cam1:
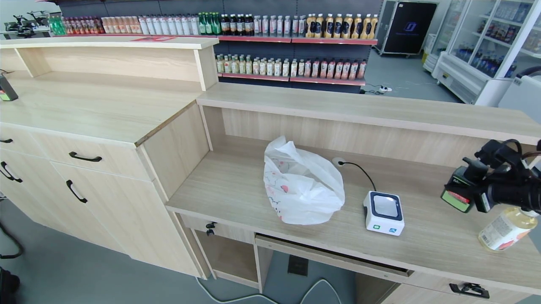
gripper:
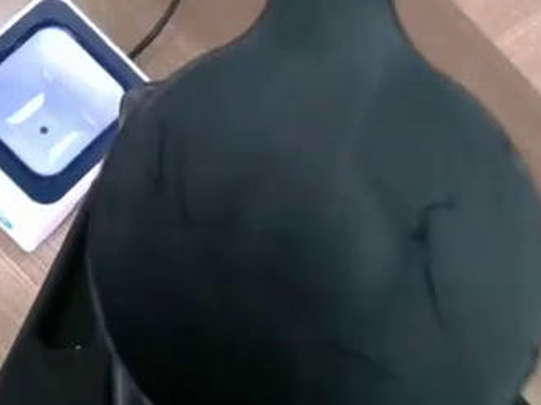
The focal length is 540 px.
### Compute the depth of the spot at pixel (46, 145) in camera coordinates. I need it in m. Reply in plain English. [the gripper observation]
Seen from the camera, the spot at pixel (46, 145) lies at a depth of 0.303m.

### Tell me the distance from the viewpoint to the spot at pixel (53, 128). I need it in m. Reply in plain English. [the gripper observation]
The range from the camera to the spot at pixel (53, 128) is 0.307m.

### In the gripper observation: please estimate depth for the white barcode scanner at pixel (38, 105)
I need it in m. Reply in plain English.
The white barcode scanner at pixel (38, 105) appears at a camera distance of 0.305m.

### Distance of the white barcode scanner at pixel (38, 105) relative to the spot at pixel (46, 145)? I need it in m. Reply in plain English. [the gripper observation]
distance from the spot at pixel (46, 145) to the white barcode scanner at pixel (38, 105) is roughly 0.026m

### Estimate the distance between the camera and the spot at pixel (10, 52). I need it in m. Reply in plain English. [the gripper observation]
The picture puts the spot at pixel (10, 52) at a depth of 0.301m.

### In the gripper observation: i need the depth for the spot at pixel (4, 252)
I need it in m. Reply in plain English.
The spot at pixel (4, 252) sits 0.312m from the camera.

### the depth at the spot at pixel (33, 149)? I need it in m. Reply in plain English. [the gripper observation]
The picture puts the spot at pixel (33, 149) at a depth of 0.299m.

